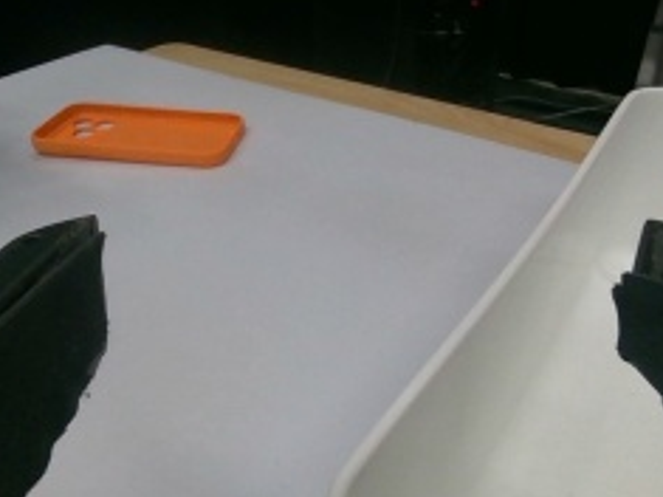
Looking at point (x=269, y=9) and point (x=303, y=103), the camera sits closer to point (x=303, y=103).
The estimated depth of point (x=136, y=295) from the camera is 32 centimeters.
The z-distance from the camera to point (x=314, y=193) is 40 centimeters.
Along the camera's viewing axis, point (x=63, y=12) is 120 centimeters out.
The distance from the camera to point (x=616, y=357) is 28 centimeters.
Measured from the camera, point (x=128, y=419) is 25 centimeters away.
